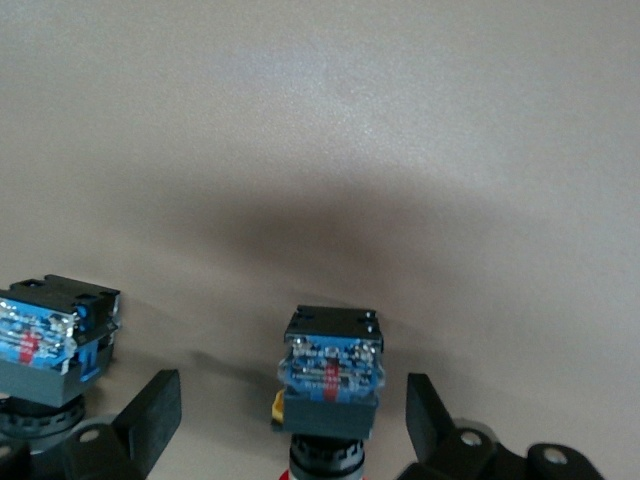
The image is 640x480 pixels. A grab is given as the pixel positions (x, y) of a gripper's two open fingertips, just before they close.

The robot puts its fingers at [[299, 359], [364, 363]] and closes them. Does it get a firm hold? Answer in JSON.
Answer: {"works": false, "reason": "too_narrow"}

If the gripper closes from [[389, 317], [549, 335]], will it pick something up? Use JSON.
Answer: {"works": false, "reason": "finger_hits_object"}

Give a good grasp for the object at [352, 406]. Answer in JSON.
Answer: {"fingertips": [[256, 353], [408, 369]]}

